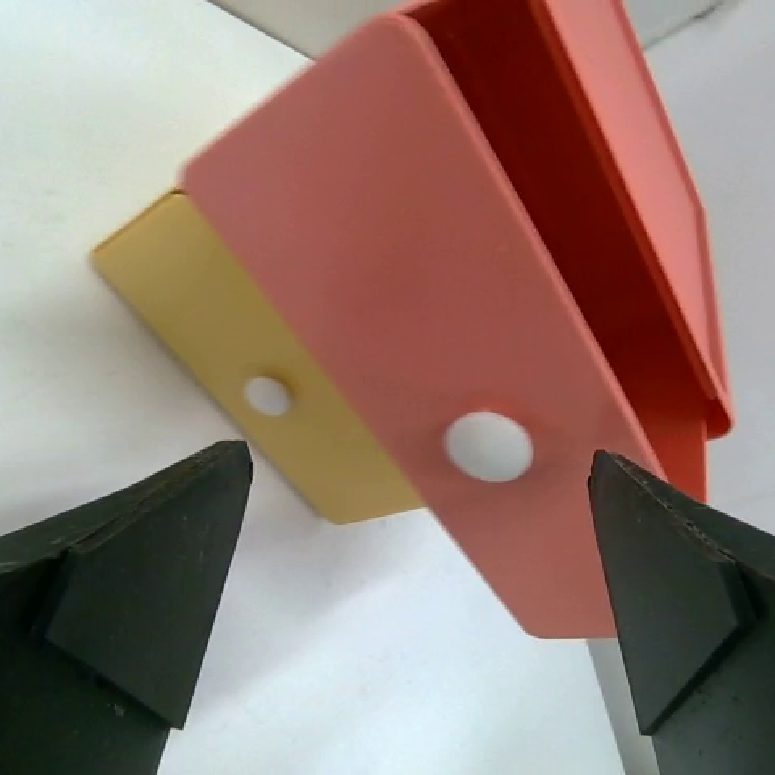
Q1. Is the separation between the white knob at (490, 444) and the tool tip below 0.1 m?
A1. yes

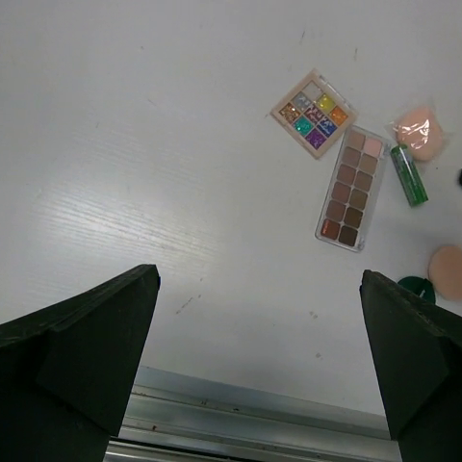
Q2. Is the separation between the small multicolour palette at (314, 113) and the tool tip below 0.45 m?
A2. yes

